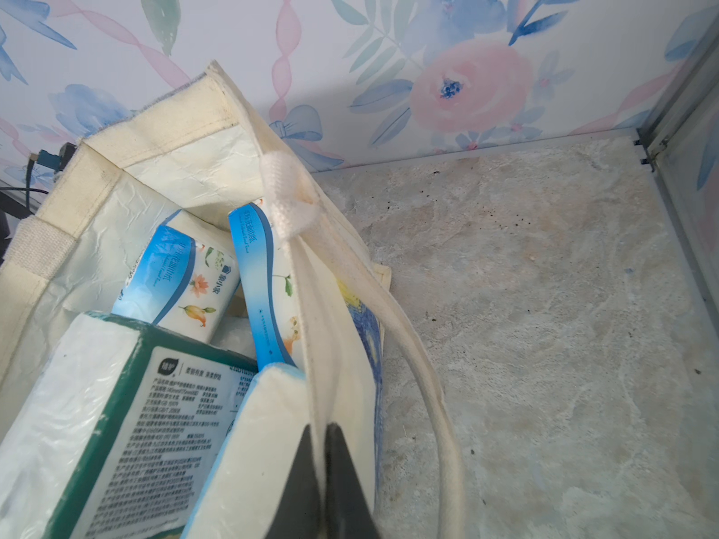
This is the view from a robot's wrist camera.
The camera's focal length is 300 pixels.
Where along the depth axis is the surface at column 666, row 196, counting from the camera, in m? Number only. 0.41
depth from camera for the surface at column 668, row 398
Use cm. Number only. 31
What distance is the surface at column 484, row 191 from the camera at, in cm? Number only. 44
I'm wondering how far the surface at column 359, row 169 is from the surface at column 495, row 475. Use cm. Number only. 42
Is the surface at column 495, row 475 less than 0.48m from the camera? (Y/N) Y
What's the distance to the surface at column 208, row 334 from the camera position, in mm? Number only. 208
